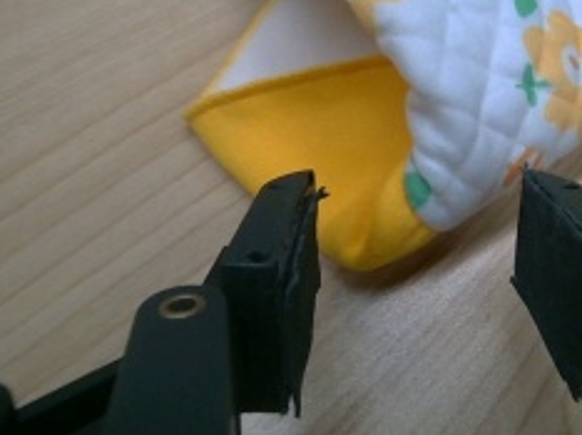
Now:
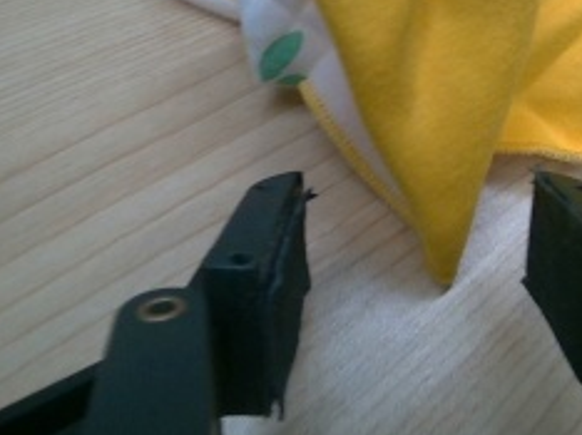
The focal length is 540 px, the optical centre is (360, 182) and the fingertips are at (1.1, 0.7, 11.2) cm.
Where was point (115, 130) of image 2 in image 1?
[133, 105]
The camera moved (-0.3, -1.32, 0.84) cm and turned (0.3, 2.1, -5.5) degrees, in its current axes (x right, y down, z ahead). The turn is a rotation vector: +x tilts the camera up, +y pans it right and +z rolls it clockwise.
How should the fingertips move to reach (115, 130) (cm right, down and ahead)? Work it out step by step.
Same point in image 1: (133, 105)
Lens distortion: small
Corrected for the turn = (133, 105) rotated by (-0.3, -2.1, 5.5) degrees = (118, 84)
Disparity in y = 84 - 130 = -46 px
Pixels from centre = 84 - 182 = -98 px
Depth = (focal length × move down - pixels from centre × move ahead) / disparity = (540 × (-1.32) - (-98) × 0.84) / (-46) = (-712.8 - (-82.32)) / (-46) = -630.48 / (-46) = 13.7 cm
Right of the camera = (x - centre x) × depth / focal length = (115 - 360) × 13.7 / 540 = -6.2 cm
Down from the camera = (y - centre y) × depth / focal length = (130 - 182) × 13.7 / 540 = -1.3 cm
From the fingertips = (right, down, depth) - fingertips = (-6.2, -1.3, 13.7) - (1.1, 0.7, 11.2) = (-7.3, -2.0, 2.5) cm
Would closing now pinch that exact spot? no
